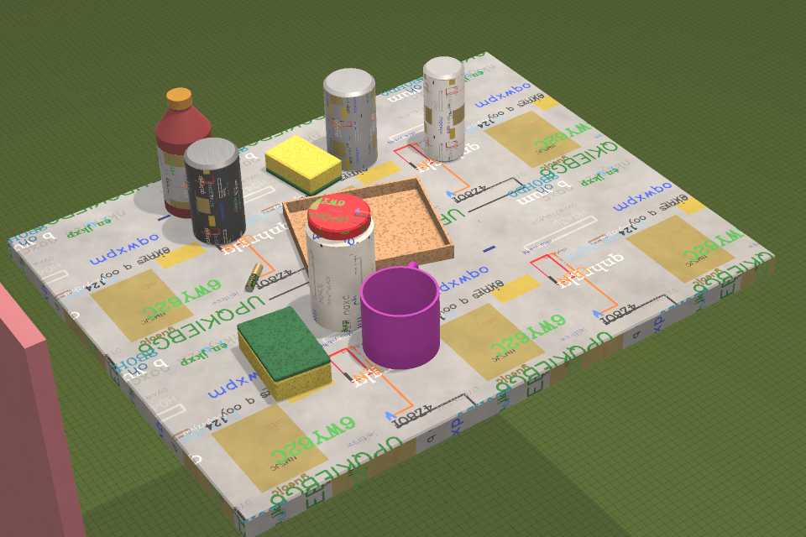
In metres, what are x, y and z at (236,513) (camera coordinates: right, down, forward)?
(-0.172, 0.252, 1.746)

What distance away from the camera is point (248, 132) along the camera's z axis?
3.662m

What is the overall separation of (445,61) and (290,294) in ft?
1.245

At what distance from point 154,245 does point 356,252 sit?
331 mm

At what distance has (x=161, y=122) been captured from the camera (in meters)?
2.078

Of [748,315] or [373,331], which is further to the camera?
[748,315]

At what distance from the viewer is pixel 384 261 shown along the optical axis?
203.4 centimetres

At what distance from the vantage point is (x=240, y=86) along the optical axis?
149.84 inches

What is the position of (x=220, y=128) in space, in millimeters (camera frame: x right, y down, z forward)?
(-396, -303, 3677)

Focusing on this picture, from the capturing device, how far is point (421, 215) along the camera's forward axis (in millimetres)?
2128

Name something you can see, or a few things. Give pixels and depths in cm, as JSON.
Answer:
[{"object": "sponge", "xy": [303, 165], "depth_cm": 216.8}, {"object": "battery", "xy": [253, 278], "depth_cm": 202.5}]

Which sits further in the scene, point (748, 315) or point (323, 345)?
point (748, 315)

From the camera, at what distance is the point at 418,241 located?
208.6 cm

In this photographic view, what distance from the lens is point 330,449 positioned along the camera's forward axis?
1812mm

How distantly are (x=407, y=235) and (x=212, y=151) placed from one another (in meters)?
0.261

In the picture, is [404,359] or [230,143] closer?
[404,359]

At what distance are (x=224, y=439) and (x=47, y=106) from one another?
6.863ft

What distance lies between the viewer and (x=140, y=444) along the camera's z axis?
2925mm
